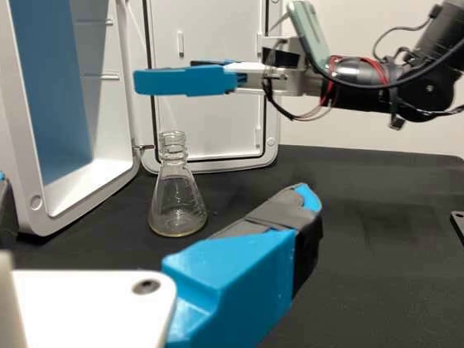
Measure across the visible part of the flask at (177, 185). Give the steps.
Actual span ≈ 13.8 cm
Edges: (177, 131), (177, 236)
Apparent span = 236 - 131 = 105 px
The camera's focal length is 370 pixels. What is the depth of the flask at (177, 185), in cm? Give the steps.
Depth = focal length * actual span / apparent span = 370 * 13.8 / 105 = 48.6 cm
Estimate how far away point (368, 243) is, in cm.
48.0
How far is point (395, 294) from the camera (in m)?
0.388
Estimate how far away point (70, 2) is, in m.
0.603
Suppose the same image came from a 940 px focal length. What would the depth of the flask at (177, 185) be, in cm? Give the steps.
Depth = focal length * actual span / apparent span = 940 * 13.8 / 105 = 123.5 cm
